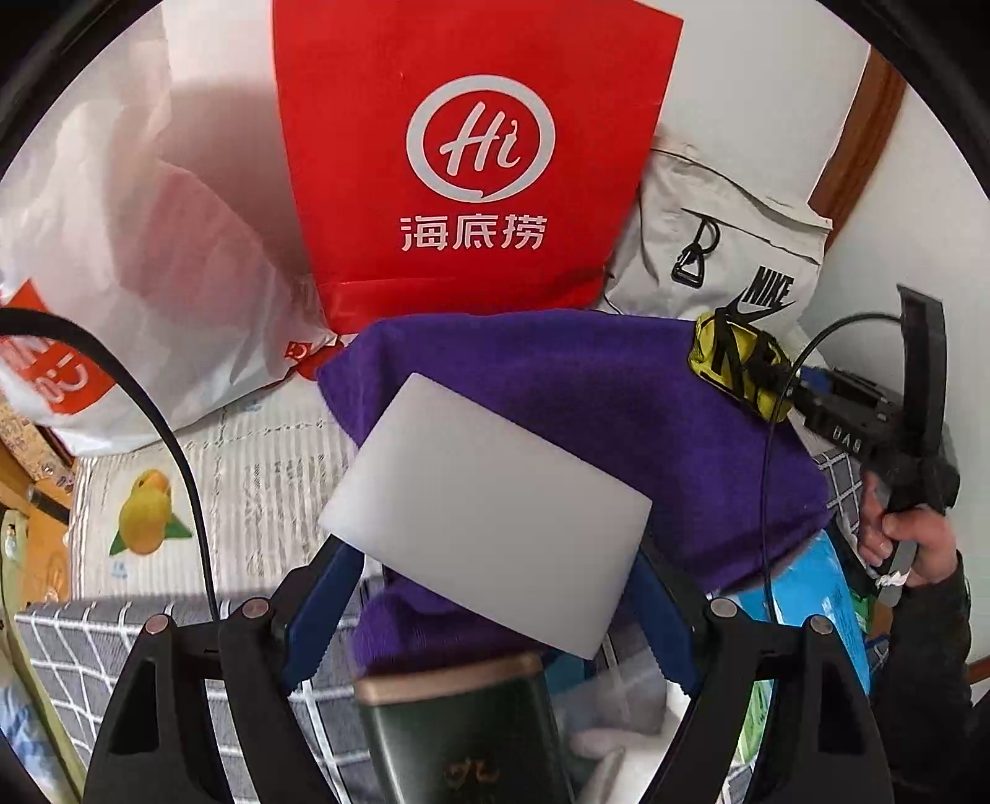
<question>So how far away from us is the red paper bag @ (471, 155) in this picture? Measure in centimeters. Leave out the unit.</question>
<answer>17.6</answer>
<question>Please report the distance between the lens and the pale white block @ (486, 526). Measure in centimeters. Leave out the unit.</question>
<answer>9.2</answer>
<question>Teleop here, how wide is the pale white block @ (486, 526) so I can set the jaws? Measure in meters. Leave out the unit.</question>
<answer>0.048</answer>
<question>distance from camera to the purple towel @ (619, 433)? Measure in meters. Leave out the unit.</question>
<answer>0.260</answer>
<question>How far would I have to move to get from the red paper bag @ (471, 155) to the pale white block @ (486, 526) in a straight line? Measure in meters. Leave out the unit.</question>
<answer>0.199</answer>
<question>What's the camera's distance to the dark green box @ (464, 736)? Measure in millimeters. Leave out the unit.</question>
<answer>112</answer>
